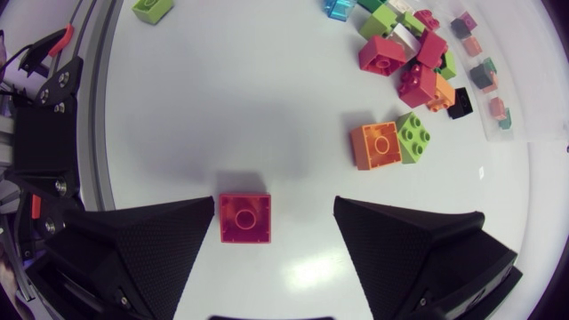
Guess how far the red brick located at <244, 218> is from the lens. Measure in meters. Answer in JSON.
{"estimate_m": 0.126}

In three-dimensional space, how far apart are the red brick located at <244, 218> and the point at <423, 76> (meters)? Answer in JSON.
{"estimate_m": 0.184}

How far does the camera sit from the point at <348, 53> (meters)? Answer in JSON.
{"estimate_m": 0.162}

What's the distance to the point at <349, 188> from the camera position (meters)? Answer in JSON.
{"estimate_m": 0.149}

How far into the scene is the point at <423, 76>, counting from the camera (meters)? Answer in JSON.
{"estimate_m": 0.133}

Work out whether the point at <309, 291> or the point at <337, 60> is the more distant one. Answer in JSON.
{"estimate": "point at <337, 60>"}

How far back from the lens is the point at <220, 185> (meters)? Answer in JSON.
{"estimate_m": 0.140}

